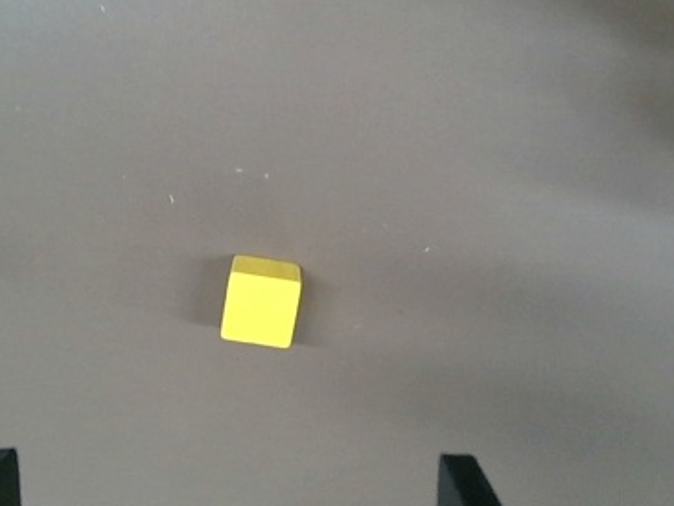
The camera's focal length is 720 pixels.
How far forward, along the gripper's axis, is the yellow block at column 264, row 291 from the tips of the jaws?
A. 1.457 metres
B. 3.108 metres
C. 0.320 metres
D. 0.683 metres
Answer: C. 0.320 metres
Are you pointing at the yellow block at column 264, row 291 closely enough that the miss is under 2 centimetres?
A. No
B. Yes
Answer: A. No
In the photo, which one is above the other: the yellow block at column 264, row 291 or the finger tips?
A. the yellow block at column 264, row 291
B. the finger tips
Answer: A. the yellow block at column 264, row 291
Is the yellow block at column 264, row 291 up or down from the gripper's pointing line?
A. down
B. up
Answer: A. down
